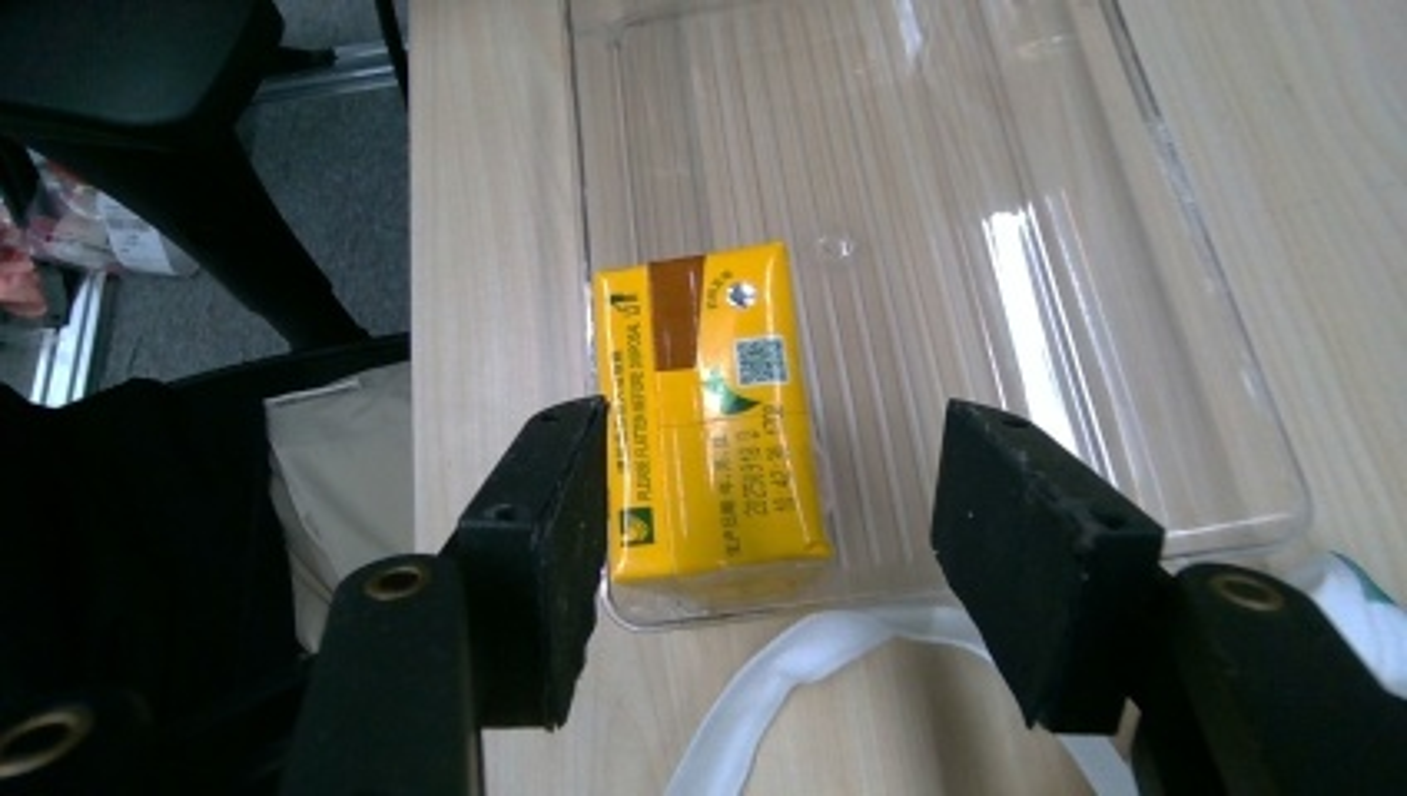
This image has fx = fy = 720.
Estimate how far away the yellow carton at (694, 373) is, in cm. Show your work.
Physical size ~ 6.1 cm
Endpoints: (679, 259), (721, 568)
Apparent size = sqrt((721 - 679)**2 + (568 - 259)**2) = 312 px
Depth = focal length * physical size / apparent size = 720 * 6.1 / 312 = 14.1 cm
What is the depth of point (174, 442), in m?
0.35
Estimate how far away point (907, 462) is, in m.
0.24
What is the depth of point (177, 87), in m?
0.27
